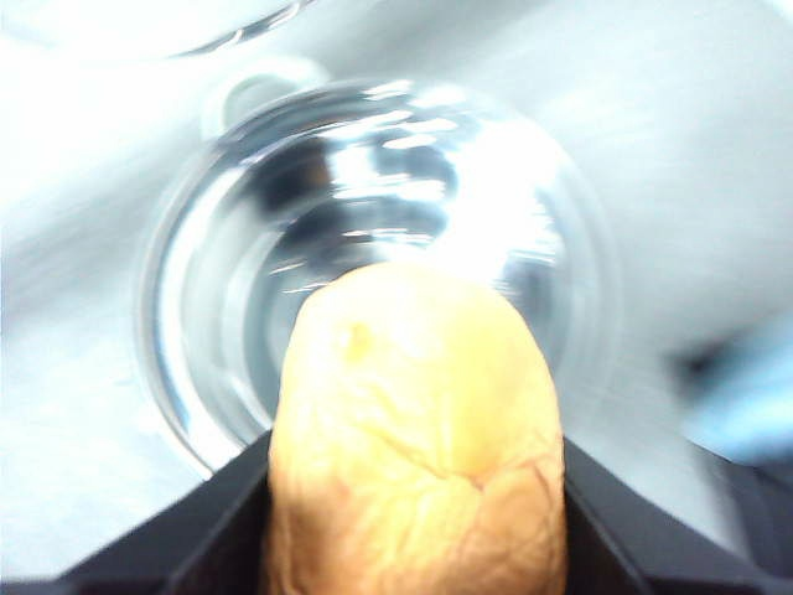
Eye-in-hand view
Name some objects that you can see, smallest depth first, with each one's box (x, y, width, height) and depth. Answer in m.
shiny metal bowl: [141, 81, 474, 388], 0.336 m
light blue object: [684, 315, 109, 150], 0.361 m

